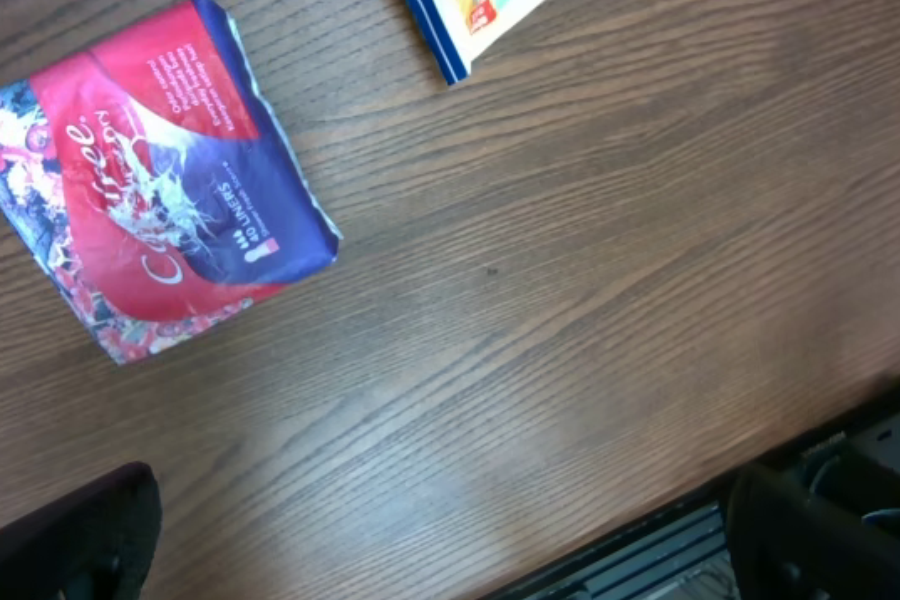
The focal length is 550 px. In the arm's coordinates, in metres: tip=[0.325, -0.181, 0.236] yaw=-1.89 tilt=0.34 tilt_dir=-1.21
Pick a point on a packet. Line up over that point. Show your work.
Packet: pixel (128, 155)
Going straight down, the gripper lands at: (323, 261)
Gap right in the picture: about -0.085 m
Gap up in the picture: about 0.059 m
Picture right, in the arm's axes = (cos(yaw), sin(yaw)) = (cos(-1.89), sin(-1.89)) = (-0.314, -0.949)
Picture up, in the arm's axes = (-sin(yaw), cos(yaw)) = (0.949, -0.314)
Move = gap right * picture right + gap up * picture up = -0.085 * (-0.314, -0.949) + 0.059 * (0.949, -0.314) = (0.083, 0.062) m
Target = tip + move = (0.325, -0.181) + (0.083, 0.062) = (0.408, -0.119) m
Length of the move = sqrt(0.083^2 + 0.062^2) = 0.104 m
Lined up before the move (within 0.02 m)? 0.104 >= 0.02, so no
